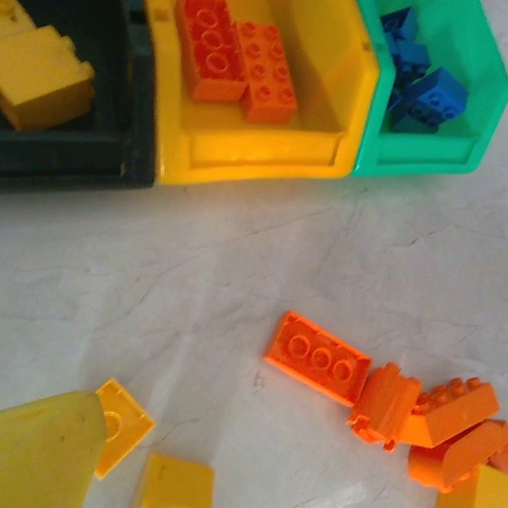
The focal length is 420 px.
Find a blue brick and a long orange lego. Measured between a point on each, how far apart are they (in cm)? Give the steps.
Blue brick: at (438, 90), depth ≈ 28.9 cm
Long orange lego: at (303, 349), depth ≈ 24.6 cm
Gap across the image ≈ 19.5 cm
Depth gap = 28.9 - 24.6 = 4.3 cm
Total distance = sqrt(gap across the image^2 + depth gap^2) = sqrt(19.5^2 + 4.3^2) = 20.0 cm
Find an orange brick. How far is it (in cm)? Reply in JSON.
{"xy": [453, 407], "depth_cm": 25.6}
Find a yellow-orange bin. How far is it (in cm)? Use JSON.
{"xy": [205, 143], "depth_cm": 21.3}
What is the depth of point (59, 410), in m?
0.08
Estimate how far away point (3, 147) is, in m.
0.18
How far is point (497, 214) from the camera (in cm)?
37.2
